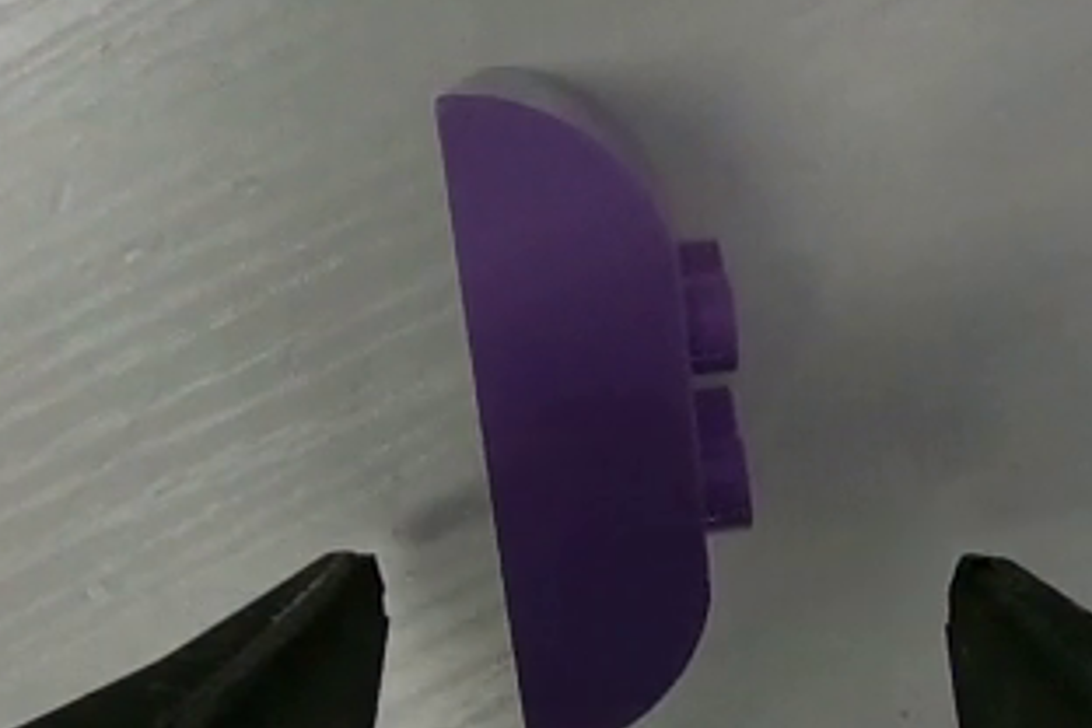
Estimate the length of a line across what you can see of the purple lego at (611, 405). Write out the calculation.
Actual size ≈ 5.6 cm
Edges: (569, 116), (655, 705)
Size in pixels = √((655 − 569)² + (705 − 116)²) = 595 px
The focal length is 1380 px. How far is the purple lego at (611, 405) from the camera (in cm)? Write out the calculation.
Distance = focal length × actual size / size in pixels = 1380 × 5.6 / 595 = 13.0 cm
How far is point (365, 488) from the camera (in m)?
0.158
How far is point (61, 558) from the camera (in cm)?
16.0
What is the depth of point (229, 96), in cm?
14.5
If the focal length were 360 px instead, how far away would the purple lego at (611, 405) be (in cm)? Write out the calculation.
Distance = focal length × actual size / size in pixels = 360 × 5.6 / 595 = 3.4 cm
